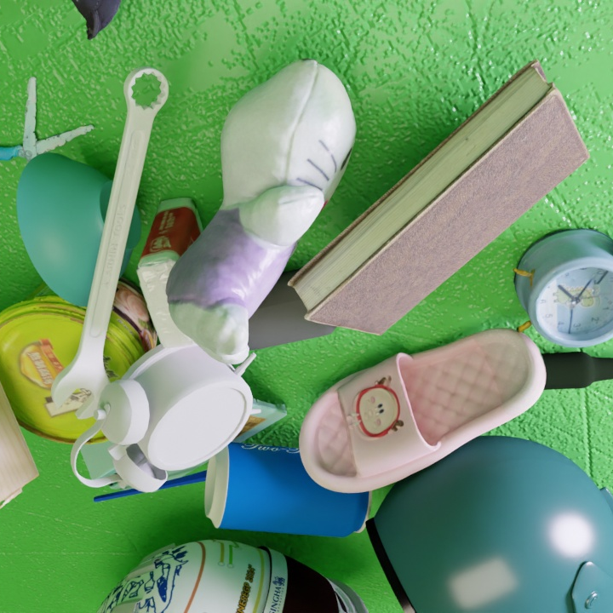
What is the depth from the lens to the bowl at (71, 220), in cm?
59.3
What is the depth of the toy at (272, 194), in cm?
53.5
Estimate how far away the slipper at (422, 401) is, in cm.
66.5
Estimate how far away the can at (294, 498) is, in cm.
73.6
